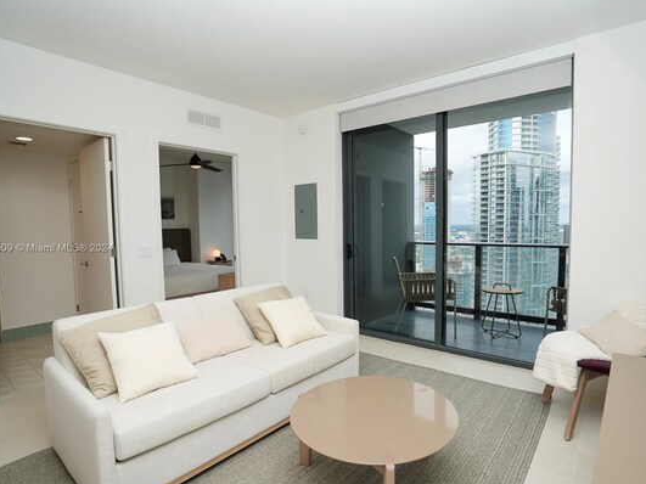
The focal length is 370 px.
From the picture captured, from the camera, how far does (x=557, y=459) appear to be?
194 cm

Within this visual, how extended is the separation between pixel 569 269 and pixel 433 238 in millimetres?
1354

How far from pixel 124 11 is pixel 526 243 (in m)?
3.81

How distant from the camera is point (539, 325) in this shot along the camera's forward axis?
374 centimetres

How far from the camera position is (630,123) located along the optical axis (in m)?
2.52

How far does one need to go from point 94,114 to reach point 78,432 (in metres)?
2.63

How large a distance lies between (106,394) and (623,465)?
223 centimetres

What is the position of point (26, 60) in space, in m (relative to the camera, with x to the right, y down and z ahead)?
(-2.24, -1.38, 2.97)

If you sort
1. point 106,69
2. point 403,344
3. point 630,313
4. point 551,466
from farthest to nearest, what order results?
point 403,344 → point 106,69 → point 630,313 → point 551,466

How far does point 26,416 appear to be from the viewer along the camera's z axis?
2.71m

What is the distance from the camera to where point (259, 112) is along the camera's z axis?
4613 mm

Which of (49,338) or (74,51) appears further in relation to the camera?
(49,338)

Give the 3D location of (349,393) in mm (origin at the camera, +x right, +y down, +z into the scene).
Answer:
(159, 873, 2083)

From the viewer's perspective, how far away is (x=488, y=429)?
225 cm

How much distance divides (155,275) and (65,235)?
7.37ft

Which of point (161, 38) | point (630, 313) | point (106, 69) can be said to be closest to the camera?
point (630, 313)

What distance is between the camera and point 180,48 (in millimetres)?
2955

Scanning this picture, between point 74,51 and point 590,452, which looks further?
point 74,51

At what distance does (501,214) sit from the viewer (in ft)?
11.8

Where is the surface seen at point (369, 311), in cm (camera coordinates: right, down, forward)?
(59, 88, 456)

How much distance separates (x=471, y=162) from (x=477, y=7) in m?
1.55

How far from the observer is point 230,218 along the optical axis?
814 centimetres

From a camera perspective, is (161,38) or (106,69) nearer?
(161,38)
